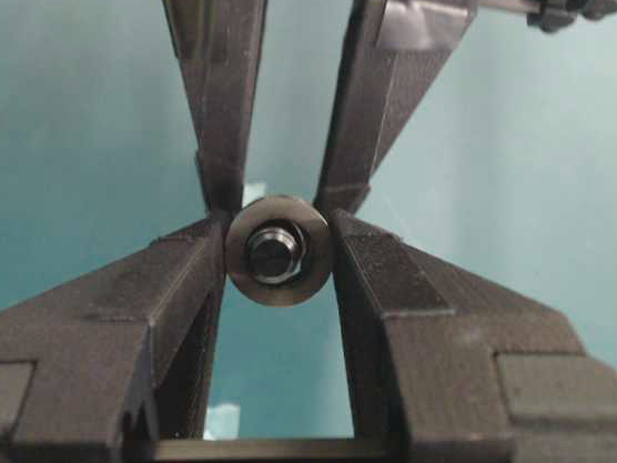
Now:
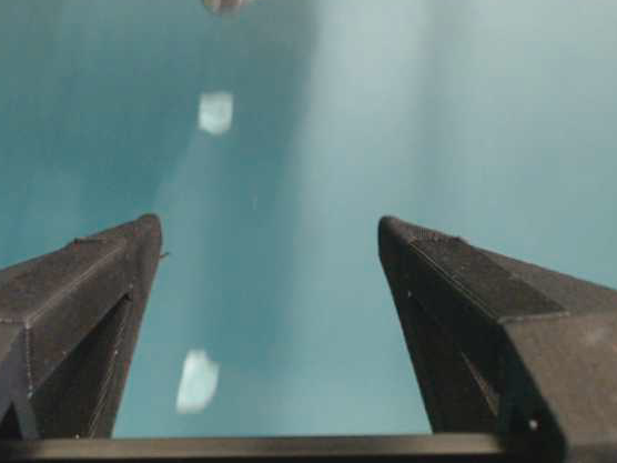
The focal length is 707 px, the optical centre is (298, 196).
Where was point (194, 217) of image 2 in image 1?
out of view
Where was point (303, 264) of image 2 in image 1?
out of view
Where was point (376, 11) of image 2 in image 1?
hidden
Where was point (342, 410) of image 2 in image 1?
out of view
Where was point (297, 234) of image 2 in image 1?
out of view
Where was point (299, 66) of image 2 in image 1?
[304, 374]
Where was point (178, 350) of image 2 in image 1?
out of view
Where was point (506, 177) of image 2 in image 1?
out of view
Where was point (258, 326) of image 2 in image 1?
out of view
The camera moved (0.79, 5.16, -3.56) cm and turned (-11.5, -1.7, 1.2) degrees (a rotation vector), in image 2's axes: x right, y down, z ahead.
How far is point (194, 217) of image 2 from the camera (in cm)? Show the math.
In image 1: out of view, so can't triangulate
Depth ≈ 21.2 cm
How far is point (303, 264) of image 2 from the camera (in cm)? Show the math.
In image 1: out of view, so can't triangulate
Depth ≈ 21.3 cm
